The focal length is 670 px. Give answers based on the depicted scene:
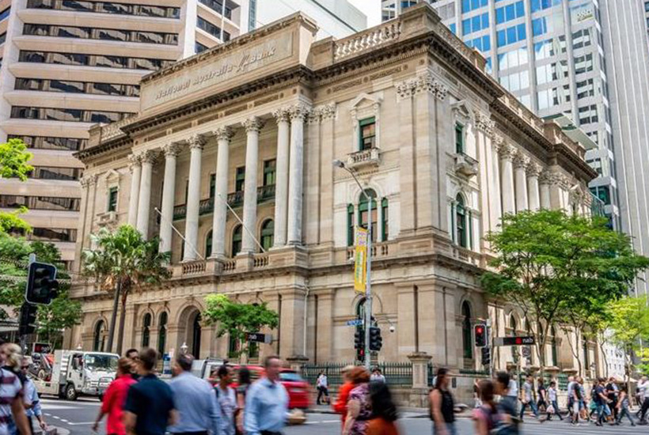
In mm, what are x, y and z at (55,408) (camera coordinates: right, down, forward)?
(-10632, 7563, 26578)

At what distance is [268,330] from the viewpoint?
126ft

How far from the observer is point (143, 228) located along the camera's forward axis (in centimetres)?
4728

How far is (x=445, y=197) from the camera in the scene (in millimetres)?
36812

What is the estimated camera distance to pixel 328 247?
38.8 m

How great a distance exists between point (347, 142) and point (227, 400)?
30.0m

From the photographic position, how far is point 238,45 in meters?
44.8

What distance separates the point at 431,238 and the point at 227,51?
20376mm

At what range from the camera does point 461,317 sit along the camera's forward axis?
35.9 meters

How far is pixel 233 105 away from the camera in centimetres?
4391

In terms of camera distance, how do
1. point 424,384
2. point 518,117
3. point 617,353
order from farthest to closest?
point 617,353 → point 518,117 → point 424,384

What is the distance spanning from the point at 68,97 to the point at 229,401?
239 ft

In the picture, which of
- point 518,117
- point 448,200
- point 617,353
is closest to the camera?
point 448,200

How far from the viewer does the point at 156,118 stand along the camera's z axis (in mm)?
47750

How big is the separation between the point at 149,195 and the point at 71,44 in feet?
125

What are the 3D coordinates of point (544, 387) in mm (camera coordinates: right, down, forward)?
(11638, 8996, 35594)

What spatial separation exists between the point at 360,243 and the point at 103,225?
2898 centimetres

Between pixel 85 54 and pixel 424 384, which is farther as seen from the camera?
pixel 85 54

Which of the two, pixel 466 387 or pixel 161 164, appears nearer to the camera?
pixel 466 387

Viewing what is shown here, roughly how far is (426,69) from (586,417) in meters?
19.4

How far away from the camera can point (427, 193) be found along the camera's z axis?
3544 centimetres

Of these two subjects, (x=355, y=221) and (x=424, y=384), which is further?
(x=355, y=221)

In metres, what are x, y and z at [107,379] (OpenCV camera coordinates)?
(-10.50, 7.82, 32.47)
